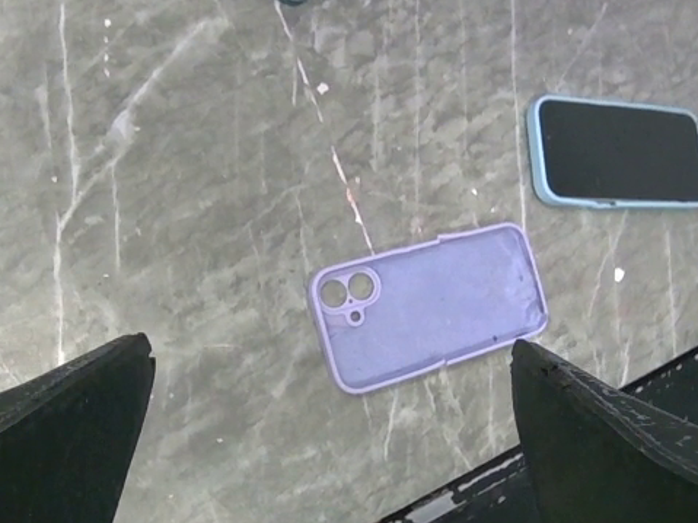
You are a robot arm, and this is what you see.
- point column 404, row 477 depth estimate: 37.3 centimetres
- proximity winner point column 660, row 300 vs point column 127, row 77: Point column 127, row 77
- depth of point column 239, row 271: 36.0 centimetres
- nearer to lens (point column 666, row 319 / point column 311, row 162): Point column 311, row 162
